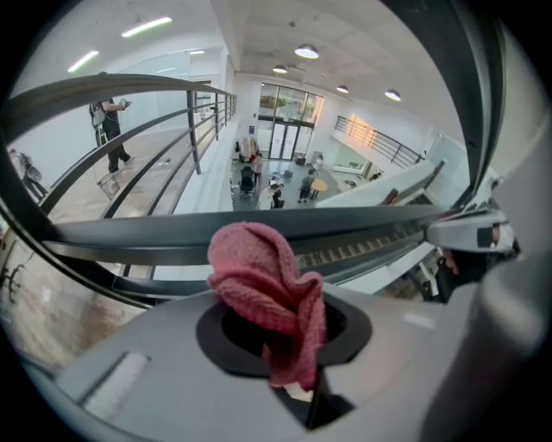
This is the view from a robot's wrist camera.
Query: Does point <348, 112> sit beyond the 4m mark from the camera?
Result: yes
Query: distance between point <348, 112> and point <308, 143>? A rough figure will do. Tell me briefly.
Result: 3.1m or so.
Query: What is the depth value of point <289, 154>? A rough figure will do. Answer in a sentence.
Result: I'd estimate 8.1m.
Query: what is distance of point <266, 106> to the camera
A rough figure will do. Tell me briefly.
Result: About 5.7m.
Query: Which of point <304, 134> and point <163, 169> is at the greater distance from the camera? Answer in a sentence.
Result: It would be point <304, 134>.
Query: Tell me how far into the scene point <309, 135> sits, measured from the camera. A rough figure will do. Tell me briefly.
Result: Approximately 7.4m.
